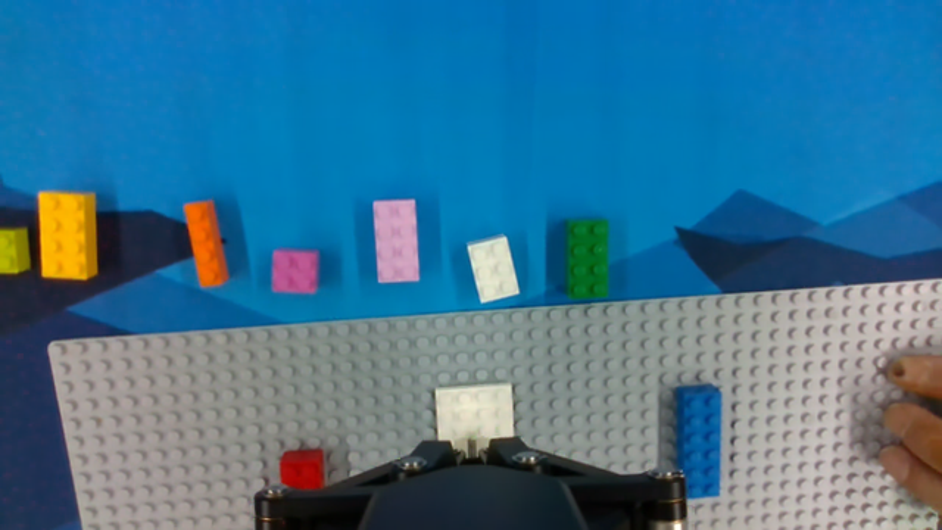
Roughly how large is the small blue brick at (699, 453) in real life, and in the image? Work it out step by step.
Actual span ~ 5.0 cm
Edge pixels: (699, 386), (699, 496)
Span in pixels = 496 - 386 = 110 px
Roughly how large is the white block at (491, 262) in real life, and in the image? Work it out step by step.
Actual span ~ 2.5 cm
Edge pixels: (486, 238), (500, 297)
Span in pixels = sqrt((500 - 486)**2 + (297 - 238)**2) = 61 px
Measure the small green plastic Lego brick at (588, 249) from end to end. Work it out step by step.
Actual span ~ 3.1 cm
Edge pixels: (588, 221), (588, 298)
Span in pixels = 298 - 221 = 77 px
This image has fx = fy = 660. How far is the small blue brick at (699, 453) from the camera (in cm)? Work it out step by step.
Depth = focal length * actual span / span in pixels = 660 * 5.0 / 110 = 30.0 cm
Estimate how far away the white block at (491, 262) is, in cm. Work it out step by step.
Depth = focal length * actual span / span in pixels = 660 * 2.5 / 61 = 27.0 cm
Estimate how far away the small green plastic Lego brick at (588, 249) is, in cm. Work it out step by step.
Depth = focal length * actual span / span in pixels = 660 * 3.1 / 77 = 26.6 cm
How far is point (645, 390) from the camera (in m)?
0.288
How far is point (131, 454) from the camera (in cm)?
27.9
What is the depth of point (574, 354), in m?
0.279
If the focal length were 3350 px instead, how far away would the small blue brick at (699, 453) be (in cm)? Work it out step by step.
Depth = focal length * actual span / span in pixels = 3350 * 5.0 / 110 = 152.3 cm
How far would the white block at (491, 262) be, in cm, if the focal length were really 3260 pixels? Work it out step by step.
Depth = focal length * actual span / span in pixels = 3260 * 2.5 / 61 = 133.6 cm
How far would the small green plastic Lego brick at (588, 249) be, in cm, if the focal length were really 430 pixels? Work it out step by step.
Depth = focal length * actual span / span in pixels = 430 * 3.1 / 77 = 17.3 cm
